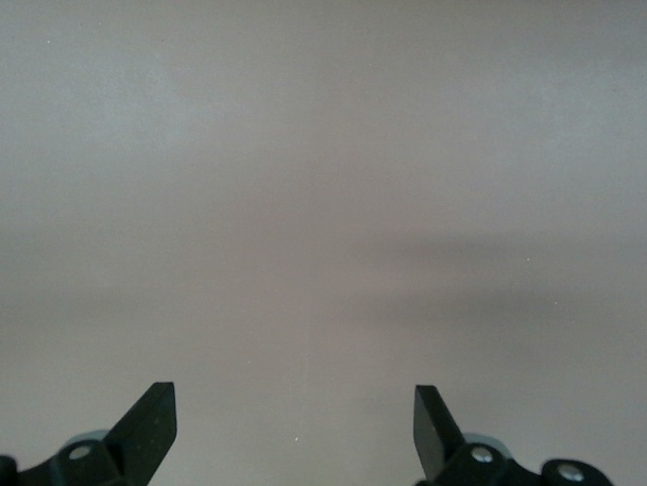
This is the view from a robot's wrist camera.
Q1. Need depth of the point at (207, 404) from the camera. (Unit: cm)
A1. I'd estimate 60cm.

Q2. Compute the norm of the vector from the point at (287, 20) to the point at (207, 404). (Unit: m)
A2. Around 0.53m.

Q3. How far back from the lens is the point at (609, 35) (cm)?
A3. The depth is 51cm.

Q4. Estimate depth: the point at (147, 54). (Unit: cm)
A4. It's about 50cm away.

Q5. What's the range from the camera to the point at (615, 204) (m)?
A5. I'd say 0.55m.

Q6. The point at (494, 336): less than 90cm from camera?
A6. Yes

